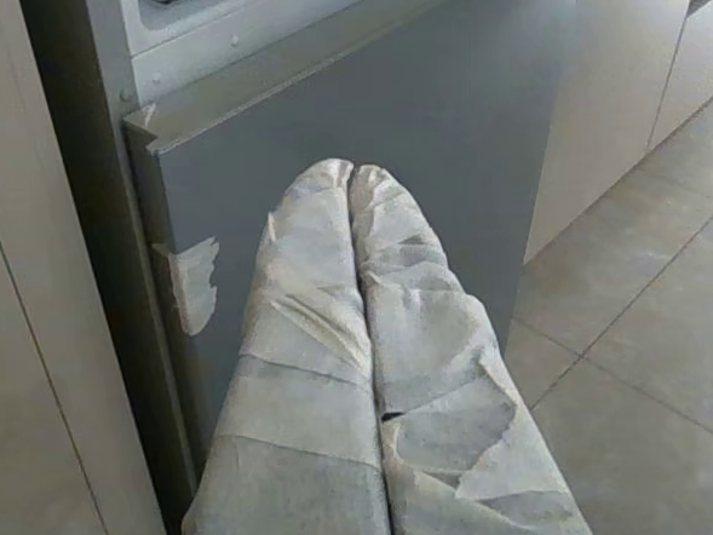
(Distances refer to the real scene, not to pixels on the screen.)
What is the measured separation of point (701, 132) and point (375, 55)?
4.211 ft

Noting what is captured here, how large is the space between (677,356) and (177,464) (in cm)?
89.6

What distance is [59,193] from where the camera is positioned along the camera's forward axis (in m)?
0.640

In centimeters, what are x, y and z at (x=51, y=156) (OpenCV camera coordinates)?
(-24.8, -8.9, 61.7)

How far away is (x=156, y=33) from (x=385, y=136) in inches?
10.06

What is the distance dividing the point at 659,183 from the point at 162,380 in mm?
1223

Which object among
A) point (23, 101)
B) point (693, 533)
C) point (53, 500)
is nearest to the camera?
point (23, 101)

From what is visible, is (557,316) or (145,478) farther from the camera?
(557,316)

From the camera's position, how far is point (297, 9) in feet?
2.258

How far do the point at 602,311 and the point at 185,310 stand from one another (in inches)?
37.03

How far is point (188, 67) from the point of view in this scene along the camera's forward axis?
2.097 ft

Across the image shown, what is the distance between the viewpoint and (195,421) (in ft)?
2.565

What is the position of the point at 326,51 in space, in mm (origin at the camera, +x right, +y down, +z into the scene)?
(-28, -187, 680)

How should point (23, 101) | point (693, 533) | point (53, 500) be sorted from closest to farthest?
point (23, 101), point (53, 500), point (693, 533)

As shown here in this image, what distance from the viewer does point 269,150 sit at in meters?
0.676

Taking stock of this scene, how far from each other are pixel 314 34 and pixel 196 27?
0.112 m

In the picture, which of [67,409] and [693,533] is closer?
[67,409]

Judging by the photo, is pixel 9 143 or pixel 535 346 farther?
pixel 535 346

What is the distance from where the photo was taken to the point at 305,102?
26.89 inches

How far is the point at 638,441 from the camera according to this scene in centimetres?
126.5

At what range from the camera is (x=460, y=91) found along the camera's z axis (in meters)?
0.815

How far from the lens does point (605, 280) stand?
4.863 feet

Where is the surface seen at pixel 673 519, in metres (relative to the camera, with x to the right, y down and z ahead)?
(0.445, 0.358, 1.187)
